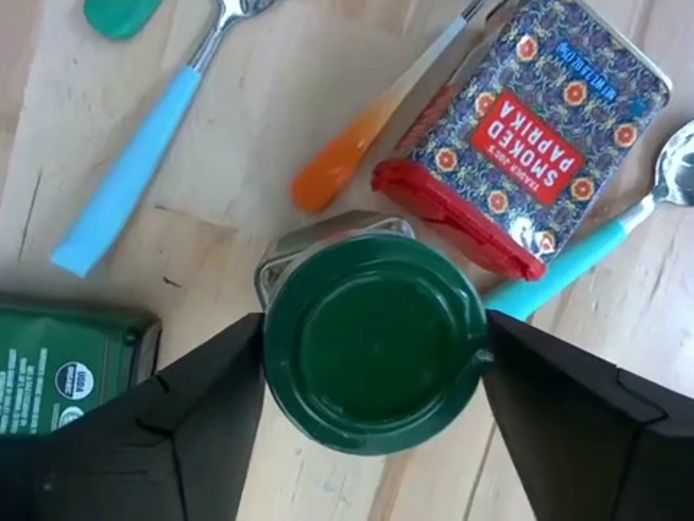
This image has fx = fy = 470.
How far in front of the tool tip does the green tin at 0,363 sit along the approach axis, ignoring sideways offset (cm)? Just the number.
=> 3.9
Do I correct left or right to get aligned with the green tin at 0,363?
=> left
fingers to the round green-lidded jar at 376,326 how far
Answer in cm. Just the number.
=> 2.0
